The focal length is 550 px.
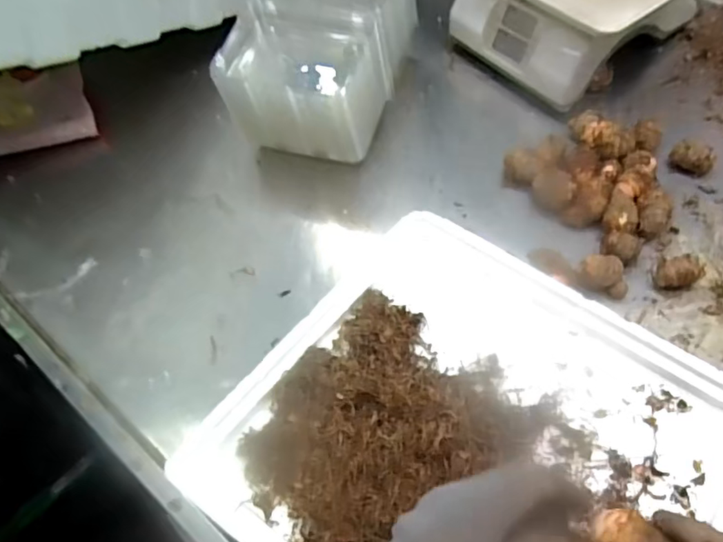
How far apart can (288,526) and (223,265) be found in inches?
12.88

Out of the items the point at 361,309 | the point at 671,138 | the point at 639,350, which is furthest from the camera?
the point at 671,138

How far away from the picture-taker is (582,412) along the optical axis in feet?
1.59

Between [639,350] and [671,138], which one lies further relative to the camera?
[671,138]

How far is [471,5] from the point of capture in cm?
79.7

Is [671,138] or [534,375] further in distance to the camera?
[671,138]

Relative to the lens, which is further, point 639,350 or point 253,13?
point 253,13

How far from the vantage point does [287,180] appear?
77.4 centimetres

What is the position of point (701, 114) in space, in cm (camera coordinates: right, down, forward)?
(46.3, -21.1, 71.3)

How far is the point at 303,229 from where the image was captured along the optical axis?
70.3cm

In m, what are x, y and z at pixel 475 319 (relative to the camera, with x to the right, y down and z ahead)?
(0.123, 0.053, 0.562)

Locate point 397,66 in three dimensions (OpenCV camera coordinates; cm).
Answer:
(5.6, -27.6, 79.3)

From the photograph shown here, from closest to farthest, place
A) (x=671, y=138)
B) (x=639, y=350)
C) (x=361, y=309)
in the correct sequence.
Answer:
(x=639, y=350) → (x=361, y=309) → (x=671, y=138)

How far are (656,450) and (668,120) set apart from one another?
1.544 feet

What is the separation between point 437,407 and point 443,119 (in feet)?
1.54

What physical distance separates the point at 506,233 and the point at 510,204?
0.133 ft

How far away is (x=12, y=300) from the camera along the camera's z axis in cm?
69.1

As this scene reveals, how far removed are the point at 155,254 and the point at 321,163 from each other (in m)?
0.24

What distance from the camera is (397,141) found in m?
0.79

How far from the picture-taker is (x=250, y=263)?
0.69 meters

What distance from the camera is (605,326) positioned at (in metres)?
0.53

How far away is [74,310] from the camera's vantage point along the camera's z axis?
67.4cm

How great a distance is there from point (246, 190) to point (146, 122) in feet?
0.70
